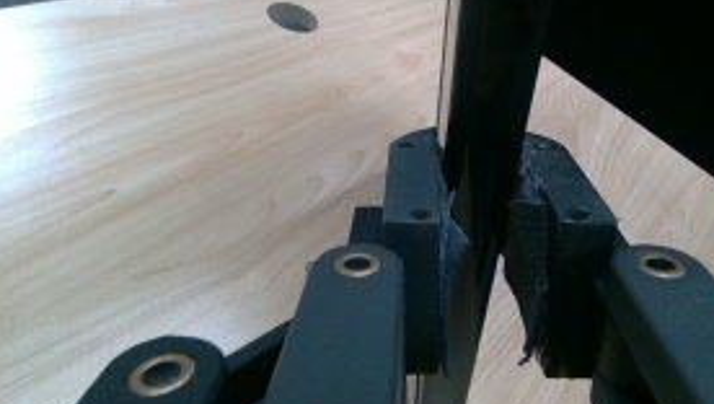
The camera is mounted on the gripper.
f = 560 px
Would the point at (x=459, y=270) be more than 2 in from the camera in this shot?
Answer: Yes.
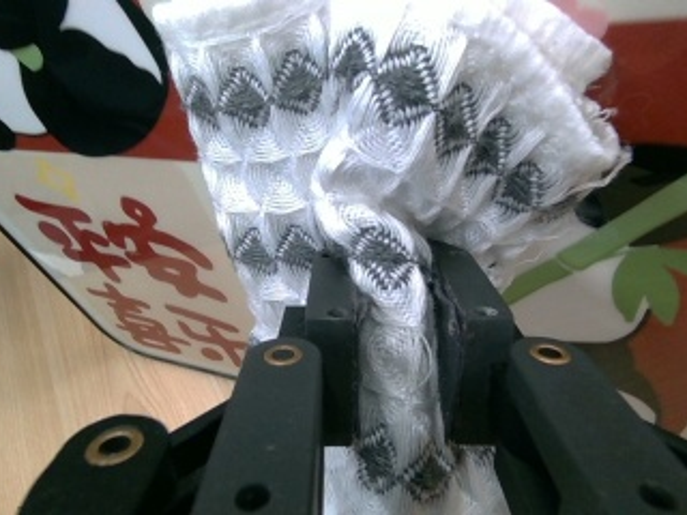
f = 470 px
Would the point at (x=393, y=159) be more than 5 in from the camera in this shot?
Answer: No.
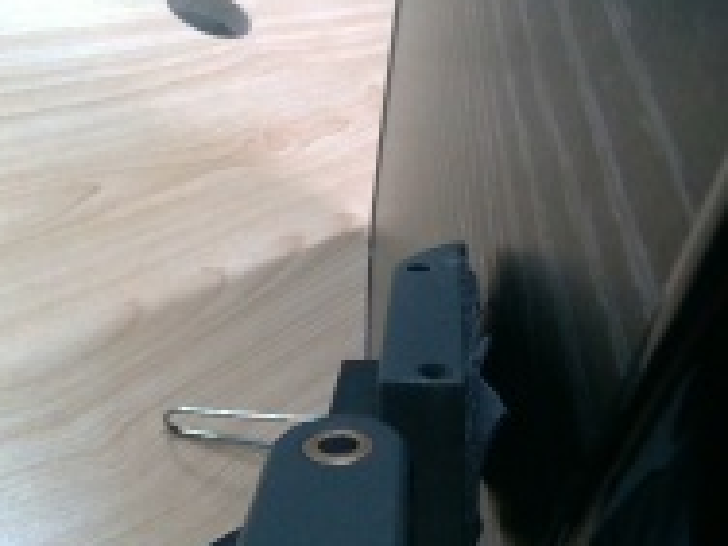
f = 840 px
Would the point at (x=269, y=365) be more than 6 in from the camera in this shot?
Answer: Yes.
